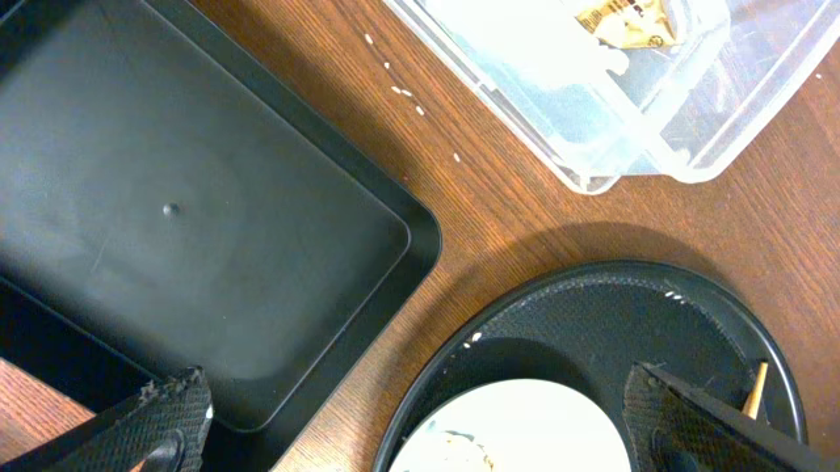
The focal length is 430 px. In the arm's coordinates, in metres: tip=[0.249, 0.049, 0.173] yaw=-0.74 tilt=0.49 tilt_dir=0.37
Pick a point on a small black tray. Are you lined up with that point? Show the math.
Small black tray: pixel (219, 248)
Spot straight below the gripper: (352, 282)
Error right in the image ≈ -0.079 m
Error up in the image ≈ 0.021 m
Image right, in the arm's axes = (cos(yaw), sin(yaw)) = (cos(-0.74), sin(-0.74)) = (0.738, -0.674)
Image up, in the arm's axes = (-sin(yaw), cos(yaw)) = (0.674, 0.738)
Move = error right × image right + error up × image up = -0.079 × (0.738, -0.674) + 0.021 × (0.674, 0.738) = (-0.044, 0.069) m
Goal = tip + move = (0.249, 0.049) + (-0.044, 0.069) = (0.205, 0.118) m
Length of the move = √((-0.044)² + 0.069²) = 0.082 m
Lined up (within 0.02 m)? 0.082 ≥ 0.02, so no
